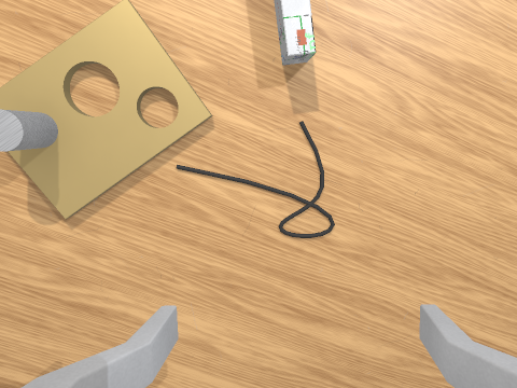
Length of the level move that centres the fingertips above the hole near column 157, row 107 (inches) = 4.8
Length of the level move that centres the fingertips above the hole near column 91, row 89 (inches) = 6.9
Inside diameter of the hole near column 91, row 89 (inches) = 1.8
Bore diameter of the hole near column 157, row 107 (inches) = 1.4
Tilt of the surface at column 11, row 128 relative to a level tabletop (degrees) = 0
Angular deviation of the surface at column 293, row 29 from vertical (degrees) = 90
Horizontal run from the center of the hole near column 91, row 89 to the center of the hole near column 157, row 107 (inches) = 2.2
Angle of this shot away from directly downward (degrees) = 9
